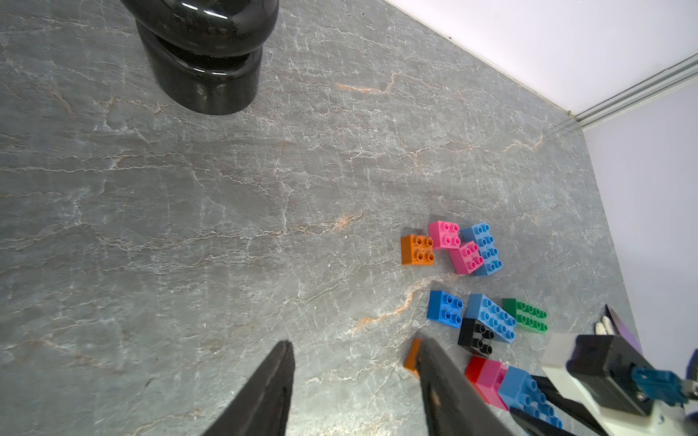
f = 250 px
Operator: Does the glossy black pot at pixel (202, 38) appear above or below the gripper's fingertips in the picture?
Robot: In the picture, the glossy black pot at pixel (202, 38) is above the gripper's fingertips.
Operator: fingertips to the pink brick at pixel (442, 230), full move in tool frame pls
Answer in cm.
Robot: Measured from the fingertips in the gripper frame, the pink brick at pixel (442, 230) lies 11.3cm to the right, 6.8cm down and 20.4cm forward.
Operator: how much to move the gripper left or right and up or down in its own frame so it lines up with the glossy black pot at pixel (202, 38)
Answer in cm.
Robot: It's 10.0cm to the left and 11.2cm up.
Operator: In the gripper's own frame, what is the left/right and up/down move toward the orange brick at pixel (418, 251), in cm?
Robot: It's 7.6cm to the right and 7.5cm down in the gripper's frame.
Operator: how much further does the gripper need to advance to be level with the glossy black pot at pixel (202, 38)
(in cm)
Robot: Looks like 13.2cm.
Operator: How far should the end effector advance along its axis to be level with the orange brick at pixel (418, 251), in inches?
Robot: 6.7in ahead.
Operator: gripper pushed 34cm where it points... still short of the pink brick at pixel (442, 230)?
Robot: No
